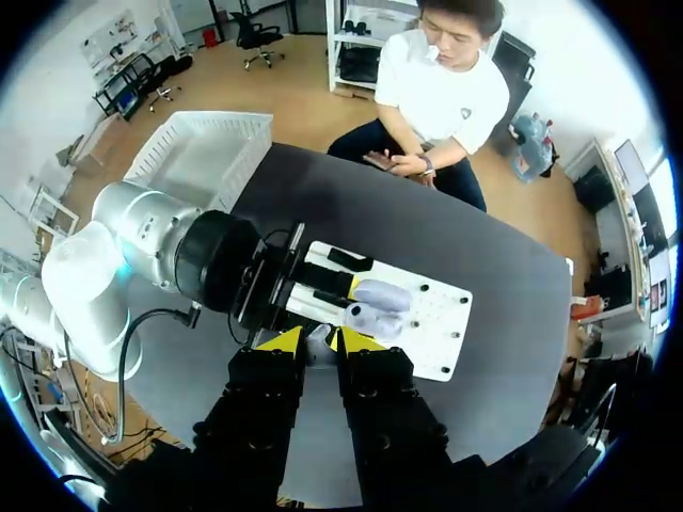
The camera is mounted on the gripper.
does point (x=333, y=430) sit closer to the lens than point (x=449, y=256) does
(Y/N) Y
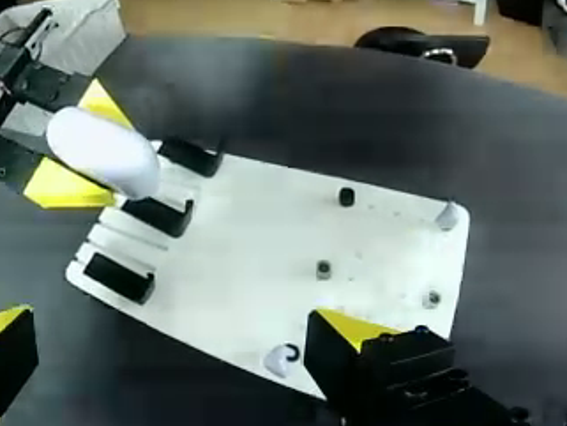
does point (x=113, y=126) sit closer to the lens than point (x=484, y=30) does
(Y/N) Y
